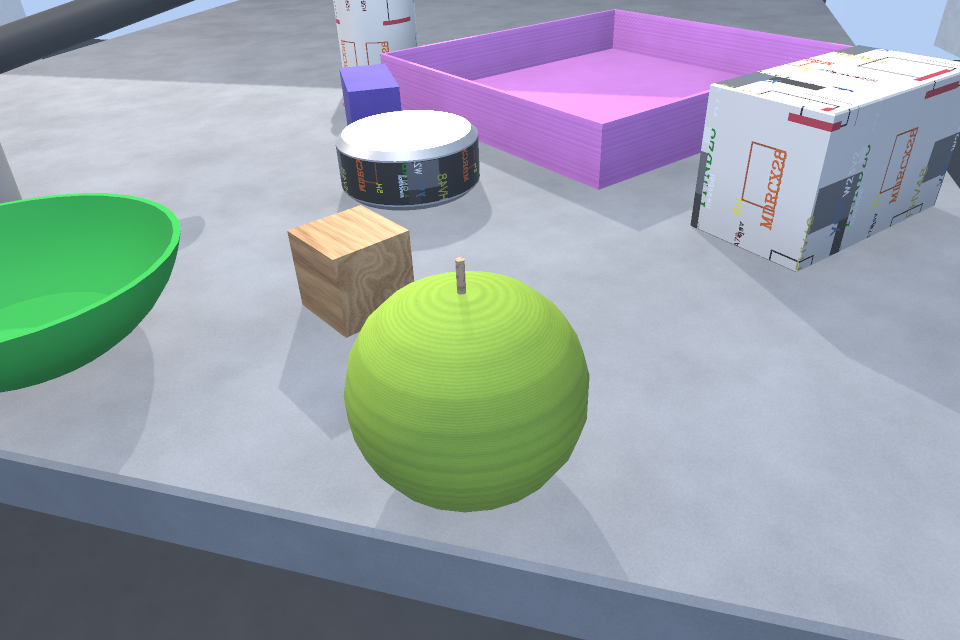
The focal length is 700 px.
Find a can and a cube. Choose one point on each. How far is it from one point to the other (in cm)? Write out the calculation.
Can: at (408, 159), depth ≈ 38.0 cm
Cube: at (350, 265), depth ≈ 27.9 cm
Difference in the image plane ≈ 6.7 cm
Depth difference = 38.0 - 27.9 = 10.1 cm
Straight-line distance = sqrt(difference in the image plane^2 + depth difference^2) = sqrt(6.7^2 + 10.1^2) = 12.1 cm
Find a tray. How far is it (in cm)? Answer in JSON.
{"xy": [591, 84], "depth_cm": 60.1}
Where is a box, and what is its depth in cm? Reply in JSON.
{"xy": [825, 151], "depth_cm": 29.3}
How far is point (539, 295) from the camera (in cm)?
20.0
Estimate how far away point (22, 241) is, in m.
0.33
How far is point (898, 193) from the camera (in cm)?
34.8
